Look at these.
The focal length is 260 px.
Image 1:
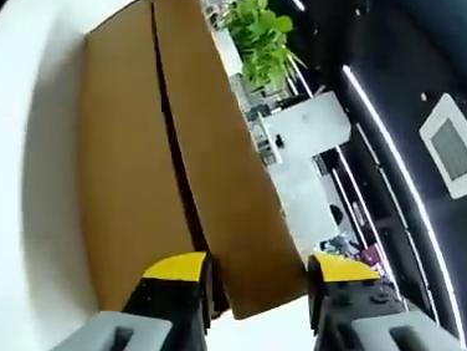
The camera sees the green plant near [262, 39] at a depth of 75.1 centimeters.
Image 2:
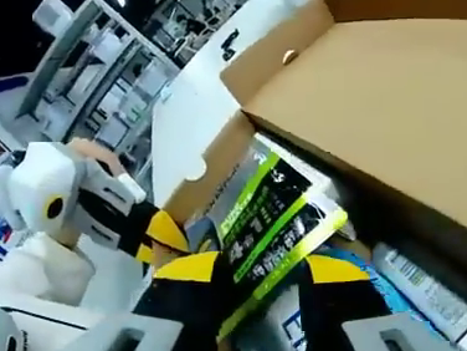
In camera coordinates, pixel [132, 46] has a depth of 210.0 centimeters.
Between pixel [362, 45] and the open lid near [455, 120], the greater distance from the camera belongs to pixel [362, 45].
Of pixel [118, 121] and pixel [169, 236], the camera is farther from pixel [118, 121].
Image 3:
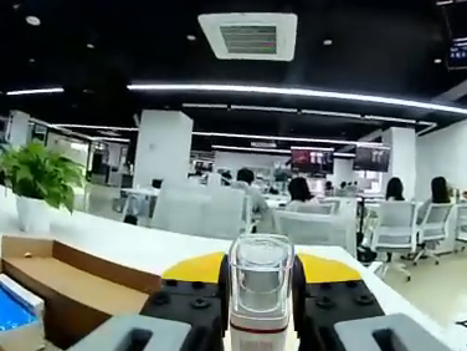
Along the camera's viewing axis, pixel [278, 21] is 212.2 centimeters out.
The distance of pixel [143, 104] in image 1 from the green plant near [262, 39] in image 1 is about 72.0 centimeters.
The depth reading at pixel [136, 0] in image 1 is 20.3 centimeters.
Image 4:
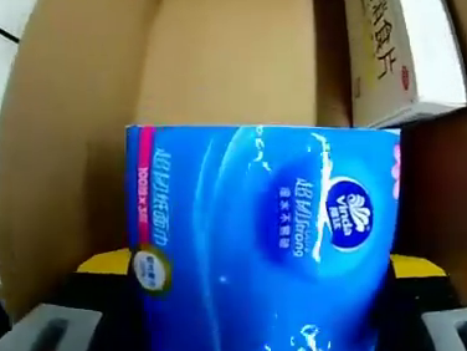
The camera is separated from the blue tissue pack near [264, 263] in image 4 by 7.5 centimeters.
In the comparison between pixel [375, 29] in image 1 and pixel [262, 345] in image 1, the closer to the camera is pixel [262, 345] in image 1.
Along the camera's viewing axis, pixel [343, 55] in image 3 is 272.1 centimeters out.
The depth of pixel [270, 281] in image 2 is 12.9 centimeters.
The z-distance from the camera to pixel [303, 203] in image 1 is 125.8 centimeters.
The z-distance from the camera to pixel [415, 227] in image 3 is 237.1 centimeters.
